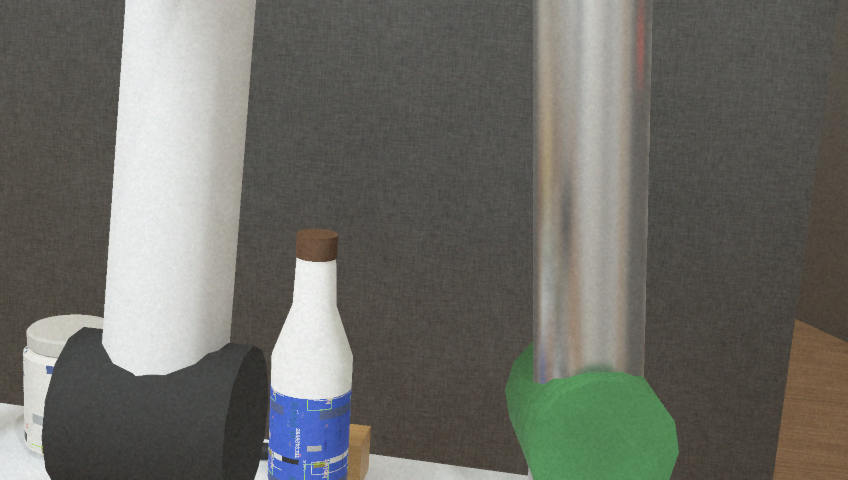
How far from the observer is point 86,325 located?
1.10 m

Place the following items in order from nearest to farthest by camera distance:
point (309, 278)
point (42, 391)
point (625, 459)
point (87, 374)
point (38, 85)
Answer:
1. point (87, 374)
2. point (625, 459)
3. point (309, 278)
4. point (42, 391)
5. point (38, 85)

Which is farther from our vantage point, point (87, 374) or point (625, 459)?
point (625, 459)

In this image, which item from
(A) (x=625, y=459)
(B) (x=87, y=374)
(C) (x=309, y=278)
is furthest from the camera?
(C) (x=309, y=278)

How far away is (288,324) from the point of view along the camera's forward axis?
94.8cm

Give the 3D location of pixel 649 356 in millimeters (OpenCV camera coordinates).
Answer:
(247, 128, 1430)

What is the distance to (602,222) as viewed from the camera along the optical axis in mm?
836

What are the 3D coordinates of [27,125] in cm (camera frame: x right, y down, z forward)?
(-45.8, -13.2, 150.7)

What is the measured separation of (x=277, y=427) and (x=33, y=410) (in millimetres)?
244

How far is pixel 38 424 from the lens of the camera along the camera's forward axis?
1.07 metres

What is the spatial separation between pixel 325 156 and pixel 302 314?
0.53 m

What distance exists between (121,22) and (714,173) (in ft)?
2.20

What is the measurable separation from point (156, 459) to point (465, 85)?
80.8 centimetres

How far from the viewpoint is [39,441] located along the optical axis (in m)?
1.08

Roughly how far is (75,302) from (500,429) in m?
0.53

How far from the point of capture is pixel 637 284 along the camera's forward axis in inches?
33.83

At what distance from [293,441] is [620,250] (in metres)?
0.28

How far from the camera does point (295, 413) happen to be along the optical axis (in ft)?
3.10

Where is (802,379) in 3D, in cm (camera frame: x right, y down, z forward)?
(107.5, 39.6, 370.3)

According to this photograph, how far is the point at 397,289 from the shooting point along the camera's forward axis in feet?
4.82

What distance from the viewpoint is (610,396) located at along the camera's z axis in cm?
85.0

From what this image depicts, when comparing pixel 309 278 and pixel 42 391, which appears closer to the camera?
pixel 309 278

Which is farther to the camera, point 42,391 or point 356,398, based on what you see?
point 356,398
